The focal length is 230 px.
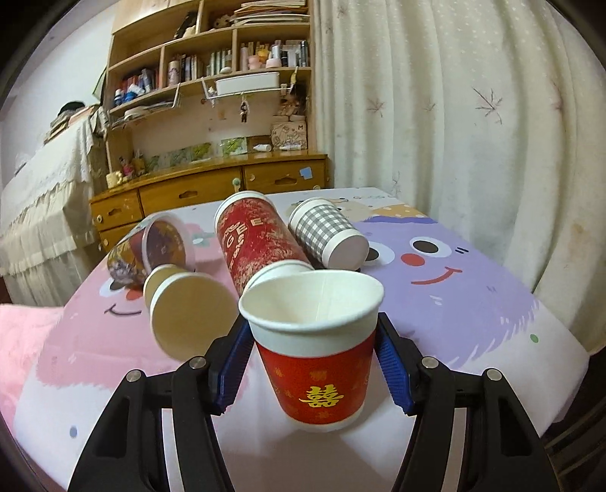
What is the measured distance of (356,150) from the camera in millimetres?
682

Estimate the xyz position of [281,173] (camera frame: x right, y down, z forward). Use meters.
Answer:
(-0.130, -0.382, 0.963)

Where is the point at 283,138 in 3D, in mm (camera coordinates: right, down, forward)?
(-169, -741, 1268)

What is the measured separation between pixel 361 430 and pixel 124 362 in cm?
22.3

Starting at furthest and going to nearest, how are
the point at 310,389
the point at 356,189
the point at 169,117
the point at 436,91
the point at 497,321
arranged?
the point at 169,117 → the point at 356,189 → the point at 436,91 → the point at 497,321 → the point at 310,389

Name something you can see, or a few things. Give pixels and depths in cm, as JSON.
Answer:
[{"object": "small red paper cup", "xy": [316, 363], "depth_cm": 8.7}]

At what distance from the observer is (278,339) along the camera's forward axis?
8.5 centimetres

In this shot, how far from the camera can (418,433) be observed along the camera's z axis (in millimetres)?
47

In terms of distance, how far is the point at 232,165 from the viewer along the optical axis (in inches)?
35.39

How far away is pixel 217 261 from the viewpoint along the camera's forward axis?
1.059ft

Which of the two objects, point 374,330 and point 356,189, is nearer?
point 374,330

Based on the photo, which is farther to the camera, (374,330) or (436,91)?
(436,91)

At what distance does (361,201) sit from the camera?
1.837 feet

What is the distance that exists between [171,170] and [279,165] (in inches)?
23.16

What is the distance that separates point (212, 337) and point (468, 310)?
262 mm

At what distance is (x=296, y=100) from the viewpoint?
118.6cm

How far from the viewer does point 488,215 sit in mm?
309

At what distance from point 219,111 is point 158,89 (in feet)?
1.530
